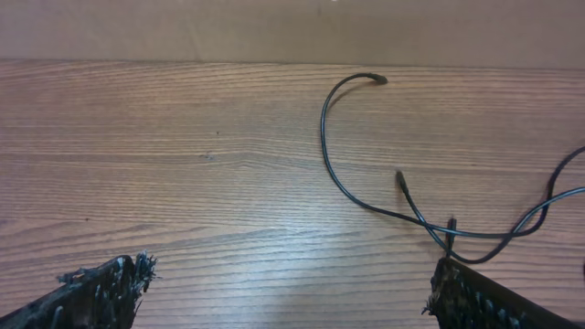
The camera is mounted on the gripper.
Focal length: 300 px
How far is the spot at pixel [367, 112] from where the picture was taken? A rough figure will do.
426 millimeters.
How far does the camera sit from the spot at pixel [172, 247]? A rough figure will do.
362 millimeters.
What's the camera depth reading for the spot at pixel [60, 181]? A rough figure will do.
396 millimeters.
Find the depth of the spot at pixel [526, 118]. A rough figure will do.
417 millimeters.
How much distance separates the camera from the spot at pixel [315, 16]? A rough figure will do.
384 millimeters.
